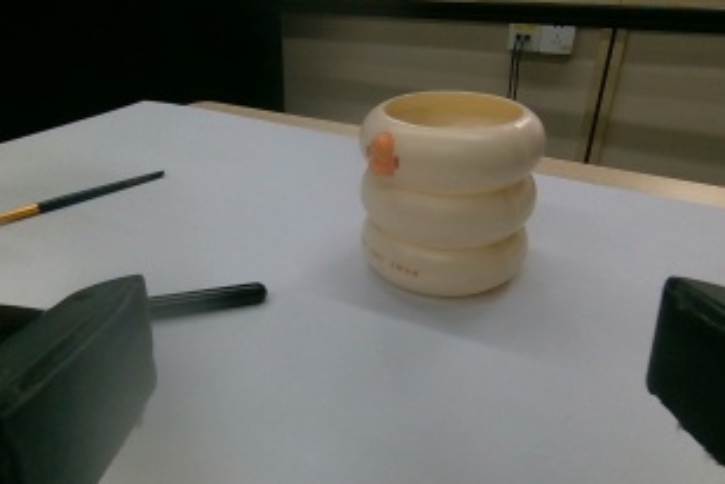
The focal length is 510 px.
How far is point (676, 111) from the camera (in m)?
1.314
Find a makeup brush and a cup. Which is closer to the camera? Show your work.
Makeup brush: pixel (195, 297), depth ~ 28.7 cm
Cup: pixel (449, 193), depth ~ 25.9 cm
Compare the depths: 25.9 < 28.7
Answer: cup
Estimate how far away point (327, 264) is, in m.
0.333
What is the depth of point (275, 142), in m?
0.546
